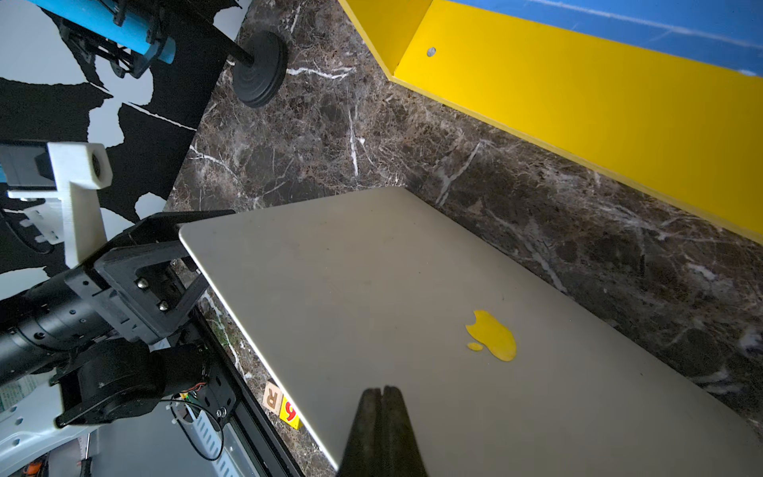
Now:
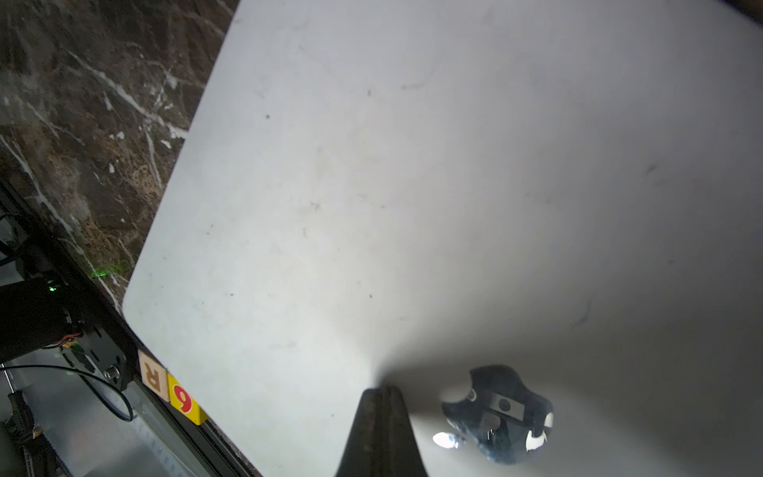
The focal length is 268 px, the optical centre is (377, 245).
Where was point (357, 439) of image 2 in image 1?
on the gripper
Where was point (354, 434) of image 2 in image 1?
on the gripper
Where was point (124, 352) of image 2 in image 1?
[236, 395]
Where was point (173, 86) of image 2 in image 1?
hidden
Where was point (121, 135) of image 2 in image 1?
hidden
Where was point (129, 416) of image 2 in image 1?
[215, 455]
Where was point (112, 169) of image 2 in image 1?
hidden
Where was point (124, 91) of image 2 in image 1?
hidden
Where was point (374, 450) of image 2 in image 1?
on the gripper
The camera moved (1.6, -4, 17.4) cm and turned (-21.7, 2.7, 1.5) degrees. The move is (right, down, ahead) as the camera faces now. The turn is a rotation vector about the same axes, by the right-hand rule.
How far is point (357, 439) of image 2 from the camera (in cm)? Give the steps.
In image 1: it moves with the camera, so can't triangulate
Depth: about 6.8 cm
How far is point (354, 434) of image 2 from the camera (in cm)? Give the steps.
In image 1: it moves with the camera, so can't triangulate
Depth: about 6.9 cm
